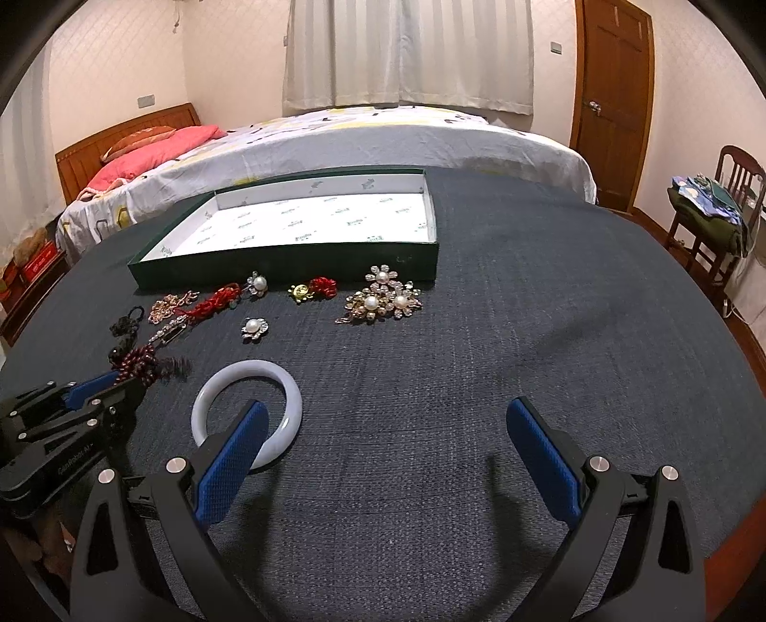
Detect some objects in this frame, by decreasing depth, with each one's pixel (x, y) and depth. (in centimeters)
1. bed: [418, 136]; 52.9 cm
2. green rectangular box lid: [285, 264]; 22.2 cm
3. pearl flower brooch: [256, 286]; 21.8 cm
4. red braided bracelet: [326, 287]; 21.5 cm
5. red braided bracelet: [223, 298]; 21.0 cm
6. pearl flower brooch: [385, 296]; 19.8 cm
7. pearl flower brooch: [253, 329]; 18.9 cm
8. white bangle bracelet: [282, 438]; 12.9 cm
9. bed: [402, 491]; 11.7 cm

